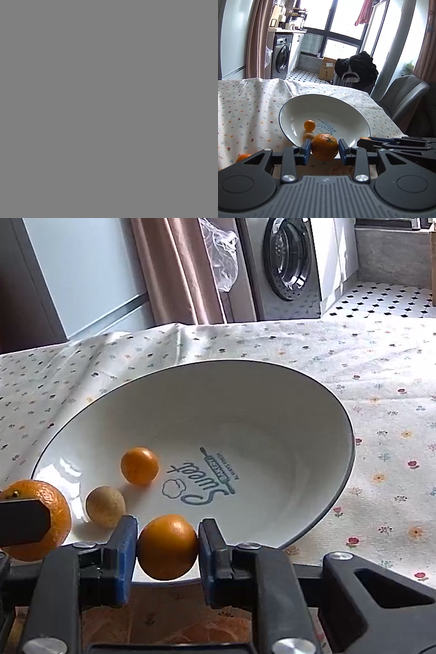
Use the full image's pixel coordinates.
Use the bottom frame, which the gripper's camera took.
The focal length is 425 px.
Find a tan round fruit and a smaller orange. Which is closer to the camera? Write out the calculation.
Tan round fruit: pixel (105, 505), depth ≈ 25.4 cm
Smaller orange: pixel (168, 546), depth ≈ 12.5 cm
Comparison: 12.5 < 25.4
Closer to the camera: smaller orange
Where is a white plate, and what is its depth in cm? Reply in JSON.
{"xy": [343, 415], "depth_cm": 24.4}
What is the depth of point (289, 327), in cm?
45.5
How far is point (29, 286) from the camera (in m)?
1.034
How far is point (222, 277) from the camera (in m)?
1.471
